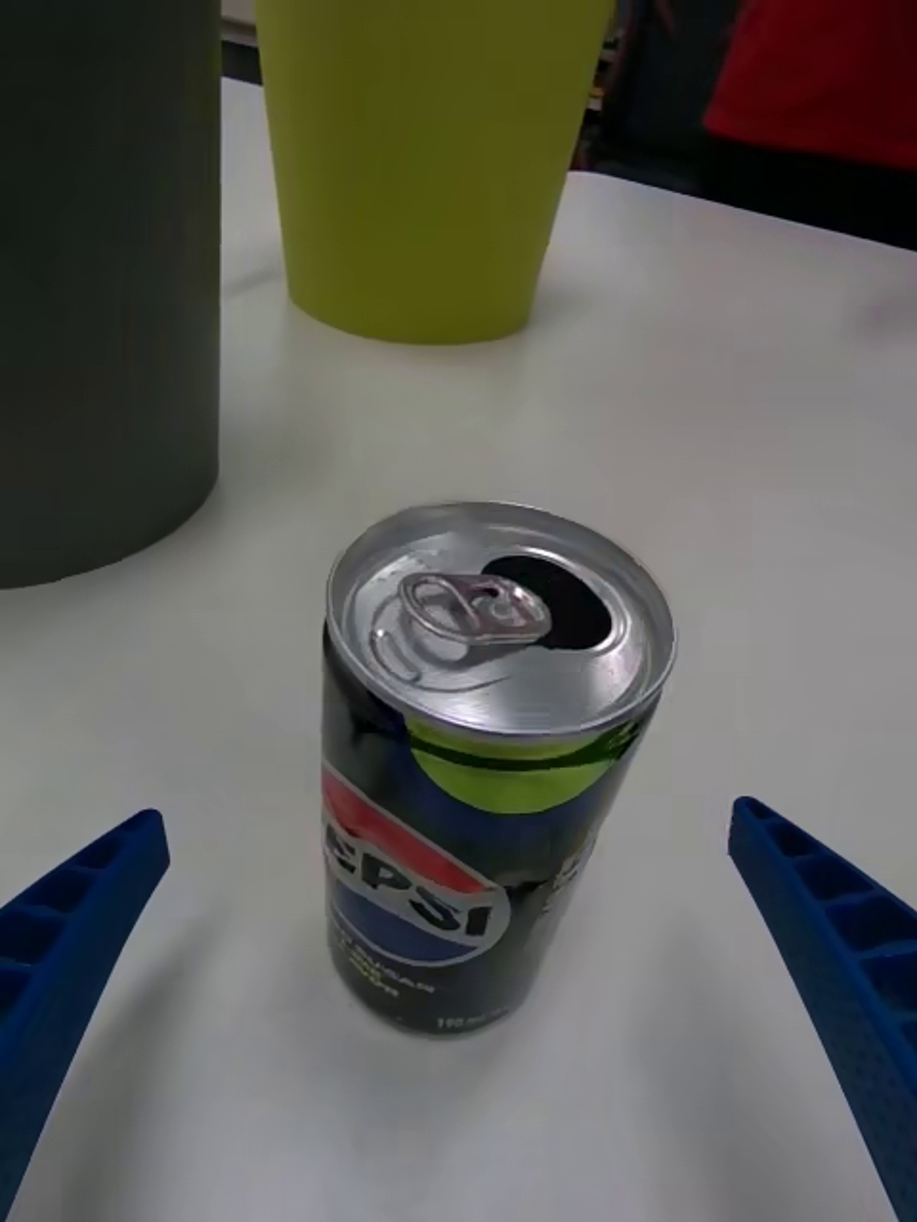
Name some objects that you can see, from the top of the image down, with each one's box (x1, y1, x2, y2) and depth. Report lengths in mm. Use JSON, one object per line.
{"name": "yellow-green bin", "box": [256, 0, 611, 344], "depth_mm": 360}
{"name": "dark gray bin", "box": [0, 0, 220, 586], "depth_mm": 187}
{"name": "black pepsi can", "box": [323, 502, 674, 1035], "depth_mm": 103}

